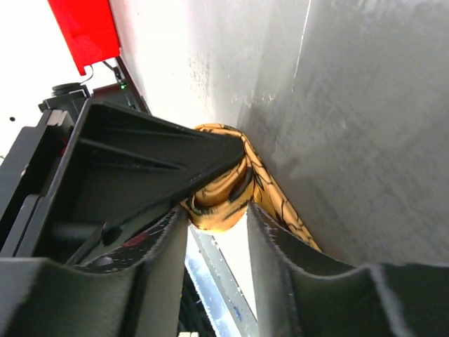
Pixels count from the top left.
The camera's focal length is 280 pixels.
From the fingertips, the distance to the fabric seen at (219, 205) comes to 5 mm.
